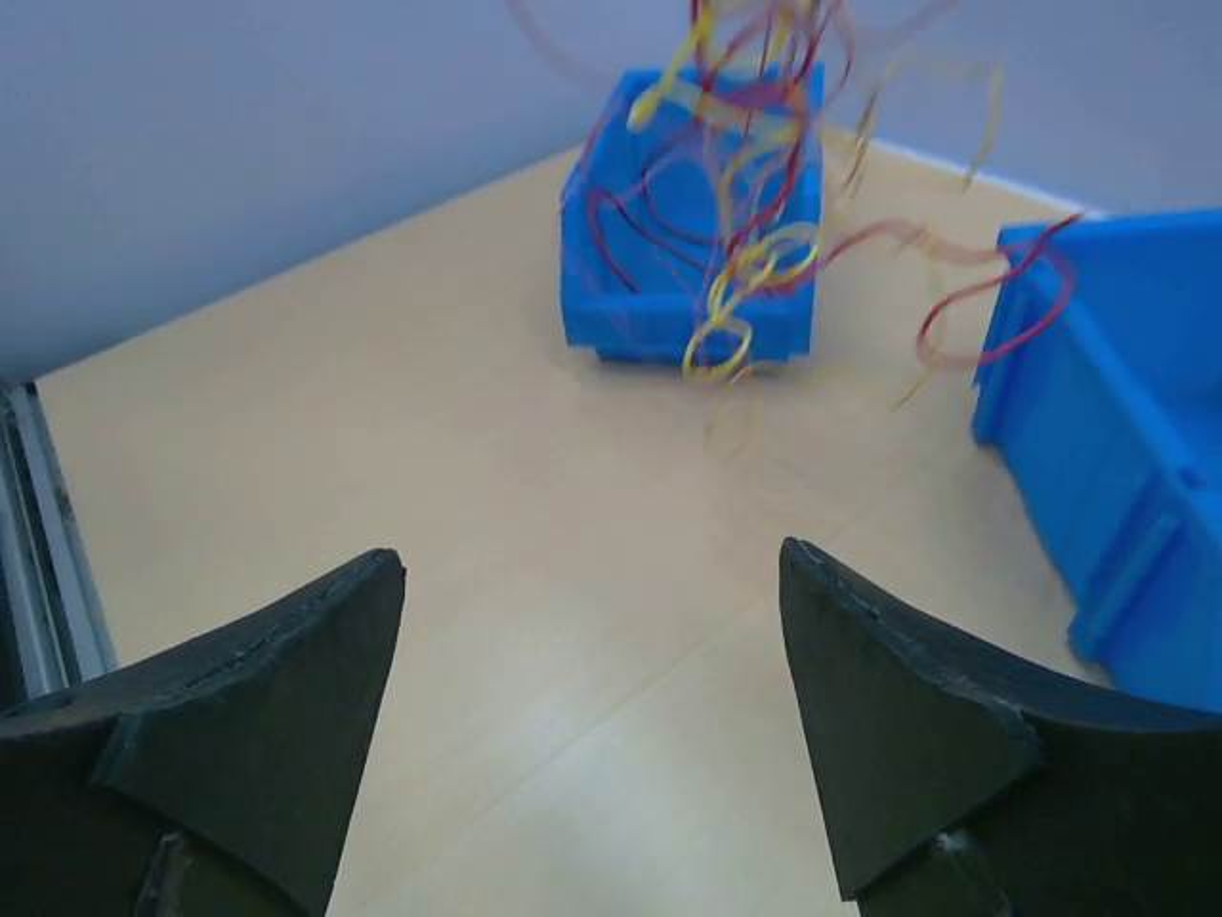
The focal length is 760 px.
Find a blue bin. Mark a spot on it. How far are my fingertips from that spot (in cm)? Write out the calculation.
Where the fingertips would meet: at (588, 561), depth ≈ 14.9 cm
Blue bin: at (1100, 411), depth ≈ 30.6 cm
Forward = object depth - fingertip depth = 30.6 - 14.9 = 15.7 cm
Right of the fingertips ≈ 20.4 cm
Down from the fingertips ≈ -4.1 cm
Straight-line distance = sqrt(forward^2 + right^2 + down^2) = sqrt(15.7^2 + 20.4^2 + (-4.1)^2) = 26.1 cm
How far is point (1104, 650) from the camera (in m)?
0.31
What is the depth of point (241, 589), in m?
0.40
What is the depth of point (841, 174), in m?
0.64
